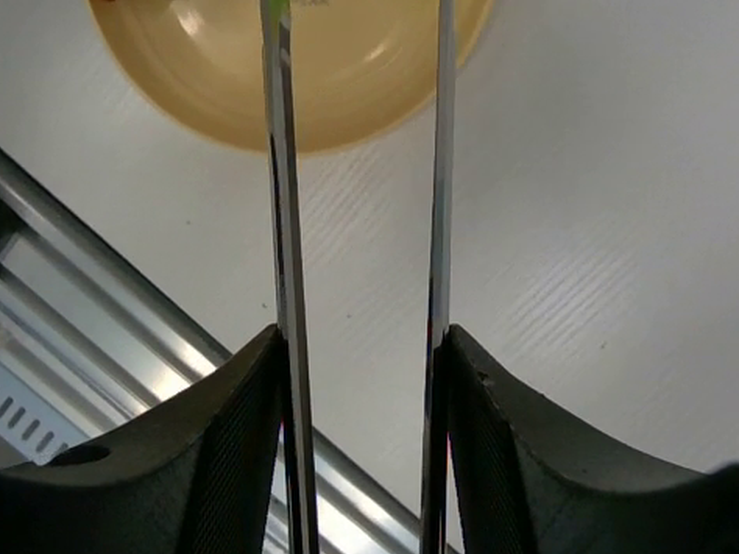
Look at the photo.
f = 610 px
Operator: What's the camera's distance to the spot at pixel (735, 308)?
Robot: 0.312 m.
Operator: Compare the spot at pixel (217, 202) with the spot at pixel (473, 8): which one is closer to the camera?
Robot: The spot at pixel (473, 8).
Operator: Tell me how far it is between the spot at pixel (217, 202) and the spot at pixel (326, 142).
Robot: 0.074 m.
Operator: For the log: distance between the spot at pixel (86, 61) and the spot at pixel (735, 308)?
Robot: 0.361 m.
Operator: Distance of the spot at pixel (326, 142) from the lens?
Robot: 0.292 m.
Operator: Say the depth of the spot at pixel (164, 517).
Robot: 0.059 m.
Operator: In this image, is the spot at pixel (86, 61) over 0.5 m away from the camera?
Robot: No.
Operator: Guess how far the spot at pixel (298, 46) is from the lens.
Robot: 0.300 m.
